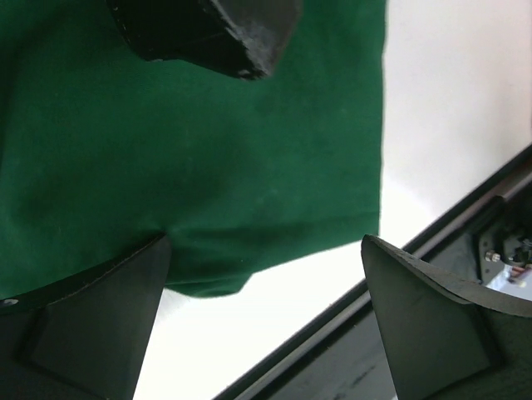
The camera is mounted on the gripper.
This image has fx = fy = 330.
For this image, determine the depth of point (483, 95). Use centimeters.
~29.4 centimeters.
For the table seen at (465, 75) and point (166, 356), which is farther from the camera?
The table seen at (465, 75).
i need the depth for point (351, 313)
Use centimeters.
~29.6 centimeters.
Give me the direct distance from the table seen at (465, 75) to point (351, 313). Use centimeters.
~23.4 centimeters.
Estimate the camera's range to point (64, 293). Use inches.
~3.3 inches.
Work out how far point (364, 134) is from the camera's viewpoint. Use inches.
~7.7 inches.
